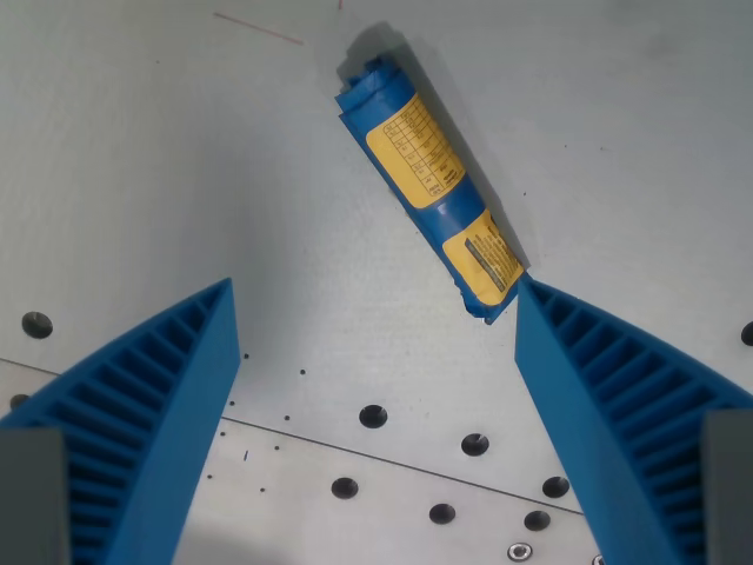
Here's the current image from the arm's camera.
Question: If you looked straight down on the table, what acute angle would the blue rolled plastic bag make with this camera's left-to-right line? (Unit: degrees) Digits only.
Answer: 57

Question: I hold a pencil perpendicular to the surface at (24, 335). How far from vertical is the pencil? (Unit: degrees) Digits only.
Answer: 0

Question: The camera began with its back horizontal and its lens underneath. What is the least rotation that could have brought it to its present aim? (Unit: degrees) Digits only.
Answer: 25

